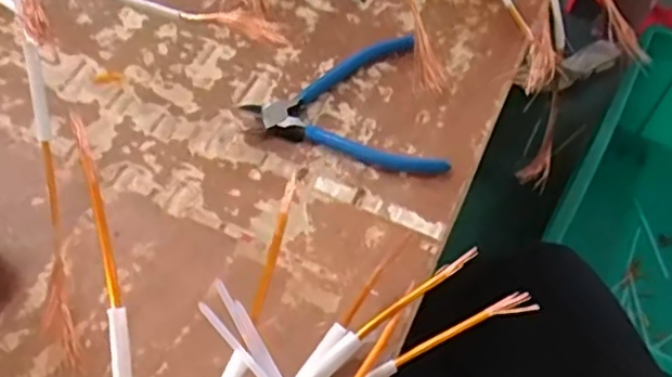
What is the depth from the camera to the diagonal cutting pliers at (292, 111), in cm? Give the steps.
Opposite edges: (239, 107), (450, 168)
Real span across the line of sight ≈ 16.4 cm
Apparent span = sqrt((450 - 239)^2 + (168 - 107)^2) = 220 px
Focal length ≈ 680 px
Depth = focal length * real span / apparent span = 680 * 16.4 / 220 = 50.7 cm
